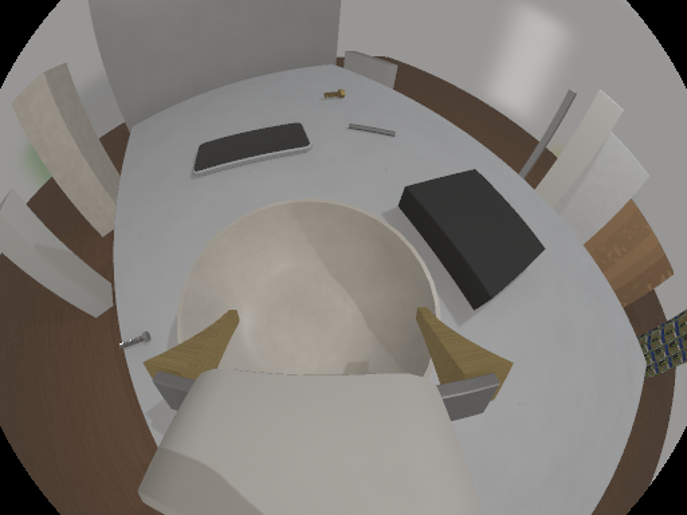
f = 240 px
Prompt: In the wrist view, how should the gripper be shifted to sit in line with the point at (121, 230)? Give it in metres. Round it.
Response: 0.24 to the left; 0.04 up

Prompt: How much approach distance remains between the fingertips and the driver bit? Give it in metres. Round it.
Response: 0.23

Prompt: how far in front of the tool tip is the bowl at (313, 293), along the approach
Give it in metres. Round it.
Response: 0.05

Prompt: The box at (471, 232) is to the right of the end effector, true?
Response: Yes.

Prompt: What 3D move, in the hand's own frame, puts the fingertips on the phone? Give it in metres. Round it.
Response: 0.10 to the left; 0.11 up; 0.18 forward

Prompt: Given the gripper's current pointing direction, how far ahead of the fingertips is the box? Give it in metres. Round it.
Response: 0.07

